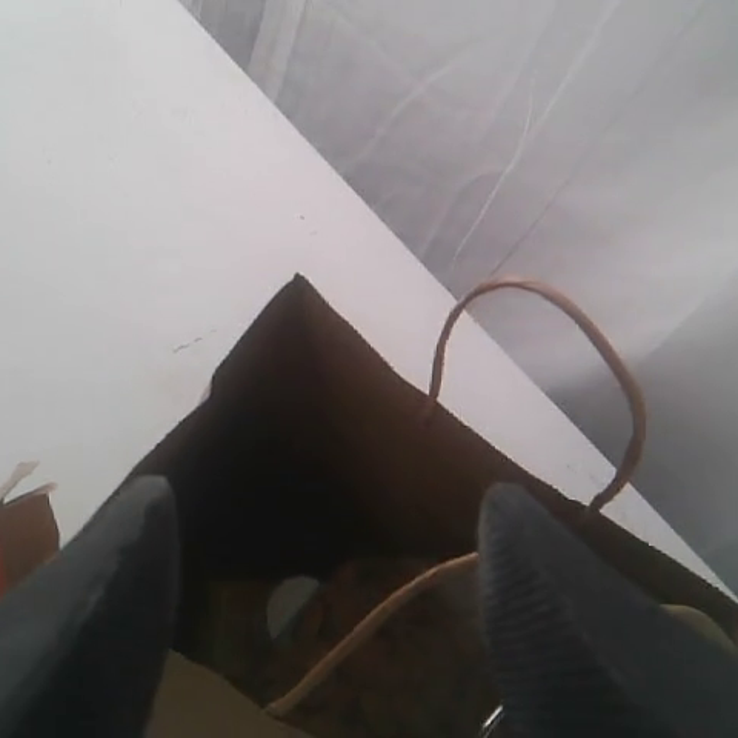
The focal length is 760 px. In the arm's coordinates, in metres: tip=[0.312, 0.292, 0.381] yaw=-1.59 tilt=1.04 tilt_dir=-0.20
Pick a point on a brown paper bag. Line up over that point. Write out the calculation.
Brown paper bag: at (306, 469)
Where the gripper would land: (197, 698)
Offset right in the picture ≈ 0.055 m
Offset up in the picture ≈ 0.120 m
Picture right, in the arm's axes = (cos(yaw), sin(yaw)) = (cos(-1.59), sin(-1.59)) = (-0.019, -1.000)
Picture up, in the arm's axes = (-sin(yaw), cos(yaw)) = (1.000, -0.019)
Move = offset right · picture right + offset up · picture up = 0.055 · (-0.019, -1.000) + 0.120 · (1.000, -0.019) = (0.119, -0.057) m
Target = tip + move = (0.312, 0.292) + (0.119, -0.057) = (0.431, 0.235) m
Distance to move = √(0.119² + (-0.057)²) = 0.132 m
Already lined up (within 0.02 m)? 0.132 ≥ 0.02, so no
